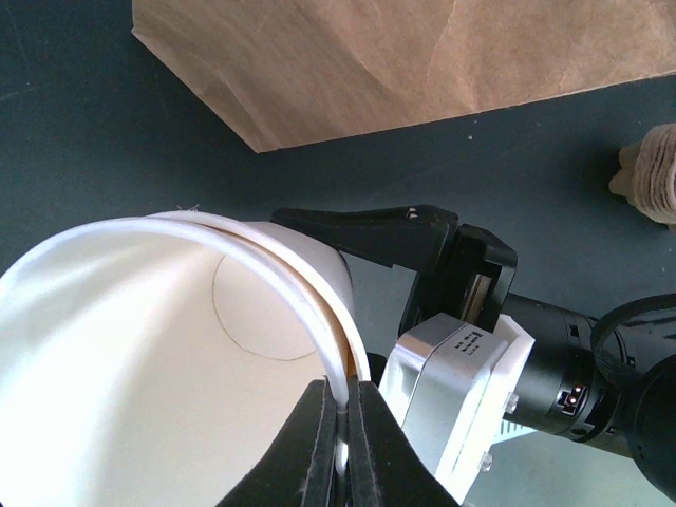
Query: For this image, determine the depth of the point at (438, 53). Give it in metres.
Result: It's roughly 0.115 metres from the lens.
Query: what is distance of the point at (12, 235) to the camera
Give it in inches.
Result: 10.9 inches from the camera.
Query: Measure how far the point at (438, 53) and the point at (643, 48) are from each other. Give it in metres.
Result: Straight line: 0.049 metres.
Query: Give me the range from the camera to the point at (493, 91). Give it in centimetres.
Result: Estimated at 11.3 centimetres.
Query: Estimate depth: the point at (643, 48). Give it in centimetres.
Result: Depth: 8.1 centimetres.
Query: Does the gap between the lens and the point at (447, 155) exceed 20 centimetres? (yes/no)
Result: Yes
